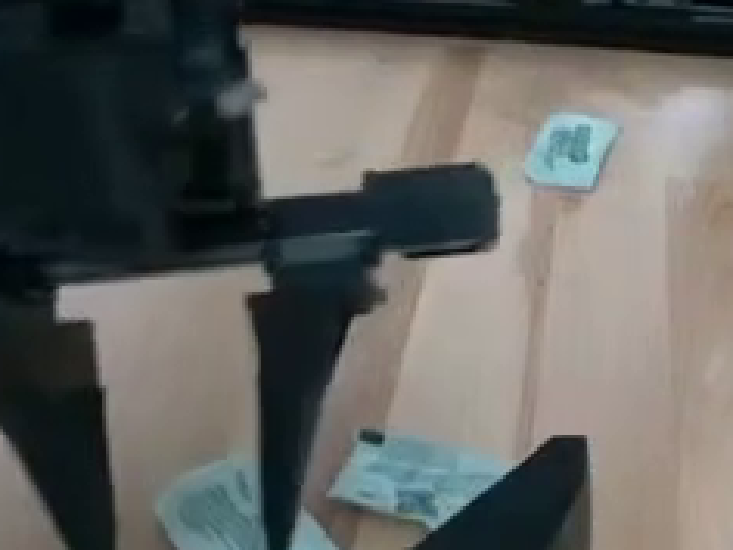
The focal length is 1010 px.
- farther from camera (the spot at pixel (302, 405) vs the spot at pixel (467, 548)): spot at pixel (302, 405)
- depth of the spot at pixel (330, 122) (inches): 19.3
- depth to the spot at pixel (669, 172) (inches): 17.3
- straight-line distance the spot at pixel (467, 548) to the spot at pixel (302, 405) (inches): 7.7
